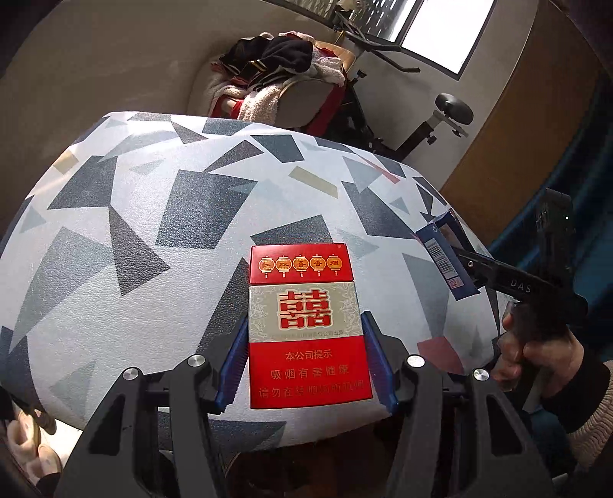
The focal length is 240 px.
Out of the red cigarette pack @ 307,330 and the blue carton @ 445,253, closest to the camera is the red cigarette pack.
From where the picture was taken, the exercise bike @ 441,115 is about 831 mm away.
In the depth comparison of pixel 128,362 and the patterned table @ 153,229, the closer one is pixel 128,362.
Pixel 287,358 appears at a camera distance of 96 mm.
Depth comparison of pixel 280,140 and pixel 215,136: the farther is pixel 280,140.
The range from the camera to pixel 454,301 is 298 mm.
